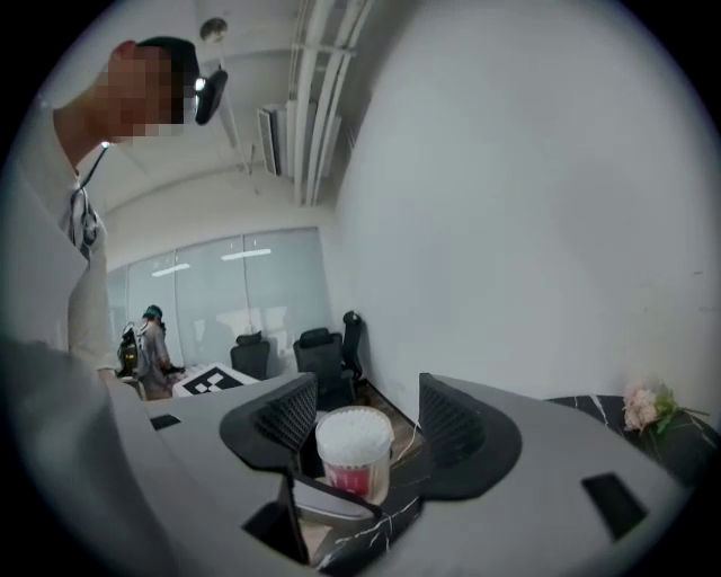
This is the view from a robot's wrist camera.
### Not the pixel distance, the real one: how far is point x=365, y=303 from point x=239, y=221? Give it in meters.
2.32

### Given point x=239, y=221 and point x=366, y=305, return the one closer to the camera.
point x=366, y=305

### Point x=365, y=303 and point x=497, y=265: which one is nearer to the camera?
point x=497, y=265

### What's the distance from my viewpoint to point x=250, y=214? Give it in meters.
2.28

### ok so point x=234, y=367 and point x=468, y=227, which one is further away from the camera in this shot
point x=234, y=367

